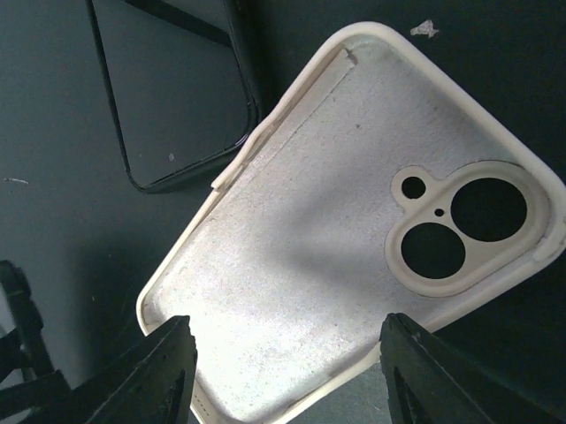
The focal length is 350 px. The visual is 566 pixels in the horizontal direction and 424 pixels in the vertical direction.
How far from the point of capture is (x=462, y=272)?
9.3cm

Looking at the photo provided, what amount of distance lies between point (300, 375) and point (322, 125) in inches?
3.50

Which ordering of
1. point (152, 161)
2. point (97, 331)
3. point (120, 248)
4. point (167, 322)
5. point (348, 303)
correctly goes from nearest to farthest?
1. point (167, 322)
2. point (348, 303)
3. point (152, 161)
4. point (120, 248)
5. point (97, 331)

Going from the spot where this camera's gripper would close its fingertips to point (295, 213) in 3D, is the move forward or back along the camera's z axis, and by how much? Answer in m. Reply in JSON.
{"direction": "forward", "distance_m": 0.024}

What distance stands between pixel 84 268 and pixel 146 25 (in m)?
0.143

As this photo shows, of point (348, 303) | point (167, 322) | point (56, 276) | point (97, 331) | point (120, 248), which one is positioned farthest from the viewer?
point (56, 276)

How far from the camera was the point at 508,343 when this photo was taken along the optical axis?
0.089 meters

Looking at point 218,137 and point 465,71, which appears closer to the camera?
point 465,71

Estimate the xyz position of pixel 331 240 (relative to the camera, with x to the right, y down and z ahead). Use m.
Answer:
(0.017, 0.009, 0.114)

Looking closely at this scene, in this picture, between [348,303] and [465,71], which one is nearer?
[465,71]

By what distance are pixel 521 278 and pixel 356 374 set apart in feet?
0.190

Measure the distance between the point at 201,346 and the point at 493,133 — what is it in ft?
0.444

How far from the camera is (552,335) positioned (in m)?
0.084

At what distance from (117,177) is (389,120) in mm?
138

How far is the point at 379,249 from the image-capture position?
0.105 meters

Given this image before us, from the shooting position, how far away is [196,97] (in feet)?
0.414

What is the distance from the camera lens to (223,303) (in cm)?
14.2

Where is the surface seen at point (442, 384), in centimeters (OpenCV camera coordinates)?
(2.9, 3.0, 6.1)

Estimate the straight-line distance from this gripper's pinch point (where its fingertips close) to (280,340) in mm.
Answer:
36

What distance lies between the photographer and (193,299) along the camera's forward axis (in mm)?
151

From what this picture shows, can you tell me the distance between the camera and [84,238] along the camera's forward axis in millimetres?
201

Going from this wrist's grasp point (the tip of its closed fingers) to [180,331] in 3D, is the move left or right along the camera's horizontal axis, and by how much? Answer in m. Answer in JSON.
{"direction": "left", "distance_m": 0.026}

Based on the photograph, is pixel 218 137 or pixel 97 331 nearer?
pixel 218 137

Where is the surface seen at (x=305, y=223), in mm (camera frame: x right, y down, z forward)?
(9, 4, 118)

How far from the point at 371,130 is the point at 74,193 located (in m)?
0.178

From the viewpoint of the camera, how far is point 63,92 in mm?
197

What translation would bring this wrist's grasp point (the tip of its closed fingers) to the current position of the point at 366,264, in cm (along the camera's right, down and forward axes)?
(2.4, -1.7, 1.2)
